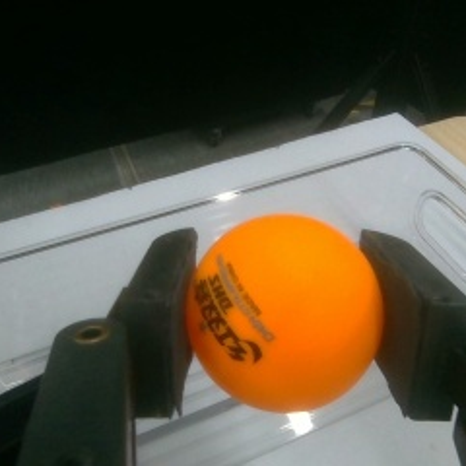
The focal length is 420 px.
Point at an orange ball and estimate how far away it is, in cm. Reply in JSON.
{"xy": [282, 311], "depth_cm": 7.4}
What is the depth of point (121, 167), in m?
1.368
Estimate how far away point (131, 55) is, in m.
1.008
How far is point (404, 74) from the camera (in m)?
1.277
